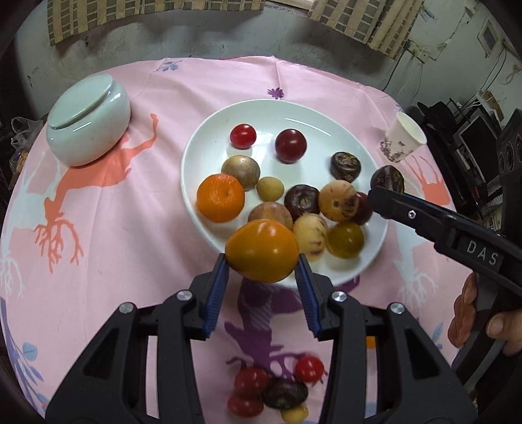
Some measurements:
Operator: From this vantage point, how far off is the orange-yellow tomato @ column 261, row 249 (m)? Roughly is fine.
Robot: 0.10 m.
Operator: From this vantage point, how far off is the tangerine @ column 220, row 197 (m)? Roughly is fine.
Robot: 0.17 m.
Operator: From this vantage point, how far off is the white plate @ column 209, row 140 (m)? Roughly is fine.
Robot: 0.22 m.
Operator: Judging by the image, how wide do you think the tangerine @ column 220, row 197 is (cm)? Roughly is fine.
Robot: 5 cm.
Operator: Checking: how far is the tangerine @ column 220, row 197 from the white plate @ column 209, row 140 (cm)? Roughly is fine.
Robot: 9 cm.
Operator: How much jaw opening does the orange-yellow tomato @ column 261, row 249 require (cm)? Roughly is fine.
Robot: 4 cm.
